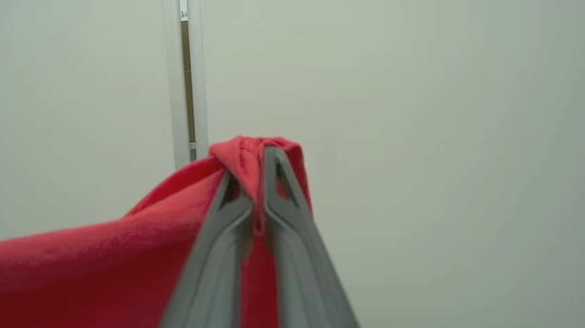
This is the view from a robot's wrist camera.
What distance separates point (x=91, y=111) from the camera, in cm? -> ~73.9 cm
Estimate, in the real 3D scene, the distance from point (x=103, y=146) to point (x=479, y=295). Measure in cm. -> ~90.8 cm
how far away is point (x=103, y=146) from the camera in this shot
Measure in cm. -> ~75.2 cm
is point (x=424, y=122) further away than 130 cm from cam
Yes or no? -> No
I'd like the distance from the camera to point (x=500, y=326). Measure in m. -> ~0.814 m
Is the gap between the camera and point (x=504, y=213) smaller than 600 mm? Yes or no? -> No
